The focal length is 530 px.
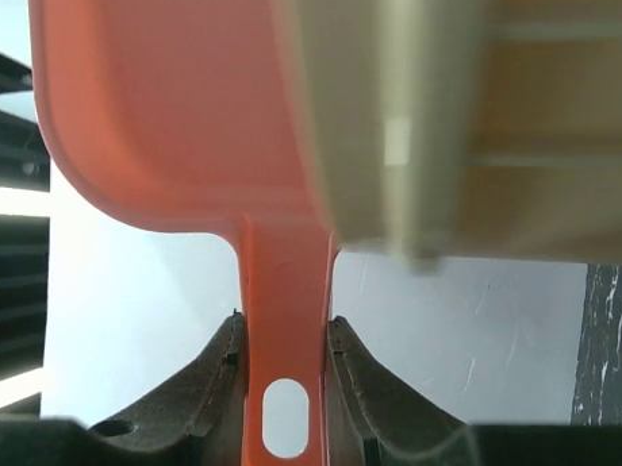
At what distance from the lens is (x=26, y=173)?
247.4 centimetres

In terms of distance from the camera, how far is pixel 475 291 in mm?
845

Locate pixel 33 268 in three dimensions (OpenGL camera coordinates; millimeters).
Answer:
(-1359, -171, -2530)

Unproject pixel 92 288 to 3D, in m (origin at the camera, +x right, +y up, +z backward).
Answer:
(-0.420, -0.107, -1.000)

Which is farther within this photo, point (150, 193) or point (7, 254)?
point (7, 254)

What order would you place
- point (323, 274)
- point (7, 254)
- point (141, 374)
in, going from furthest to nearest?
point (7, 254), point (141, 374), point (323, 274)

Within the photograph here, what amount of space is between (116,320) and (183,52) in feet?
3.03

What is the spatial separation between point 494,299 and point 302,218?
0.76 m

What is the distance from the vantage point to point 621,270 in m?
0.64

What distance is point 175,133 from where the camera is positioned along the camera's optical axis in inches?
6.27

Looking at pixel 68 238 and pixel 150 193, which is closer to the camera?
pixel 150 193

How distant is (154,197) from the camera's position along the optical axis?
0.15 meters

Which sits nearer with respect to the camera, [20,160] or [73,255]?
[73,255]

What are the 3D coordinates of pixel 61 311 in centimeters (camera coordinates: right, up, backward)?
(-49.1, -15.4, -101.6)

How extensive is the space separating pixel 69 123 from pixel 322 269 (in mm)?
82

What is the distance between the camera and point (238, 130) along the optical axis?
0.16 m

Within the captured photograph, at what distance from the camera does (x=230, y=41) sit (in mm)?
155

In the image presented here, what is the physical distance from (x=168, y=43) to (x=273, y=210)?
5.9cm

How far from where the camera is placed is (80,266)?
3.296ft

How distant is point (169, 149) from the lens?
0.522 ft

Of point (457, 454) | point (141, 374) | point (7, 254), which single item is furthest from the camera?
point (7, 254)

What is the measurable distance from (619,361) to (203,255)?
0.65 meters

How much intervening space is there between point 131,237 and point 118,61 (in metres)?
0.87
